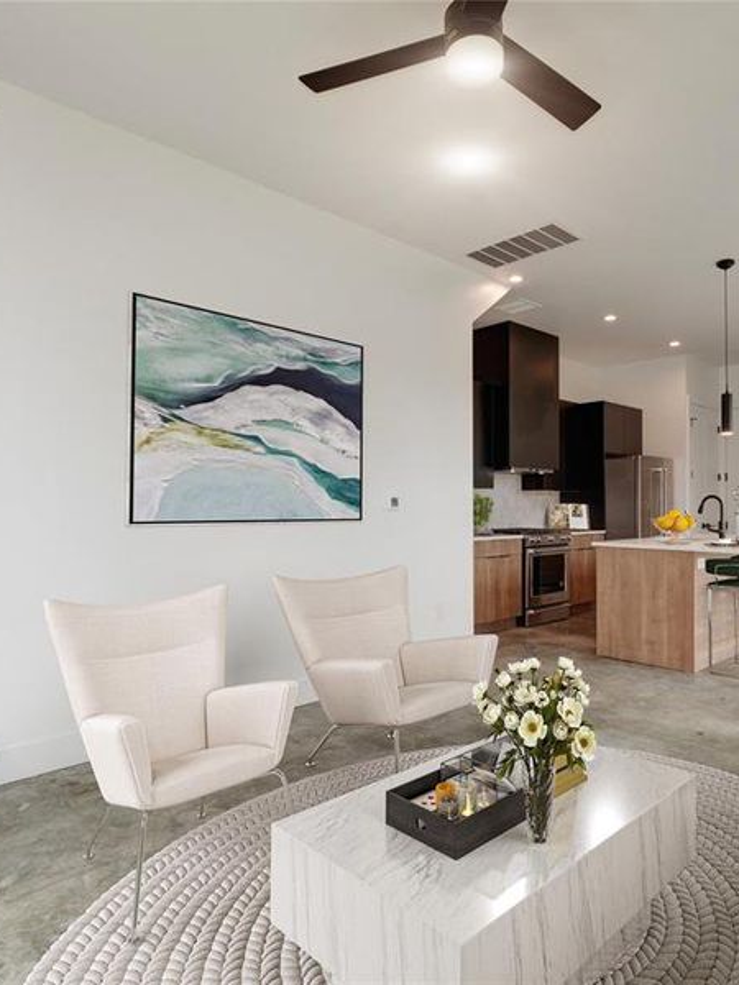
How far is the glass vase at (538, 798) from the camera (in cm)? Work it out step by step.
Edges: (540, 761), (536, 843)
True size ≈ 20.0 cm
Apparent size = sqrt((540 - 536)^2 + (843 - 761)^2) = 82 px
Focal length ≈ 660 px
Distance from the camera = focal length * true size / apparent size = 660 * 20.0 / 82 = 161.0 cm
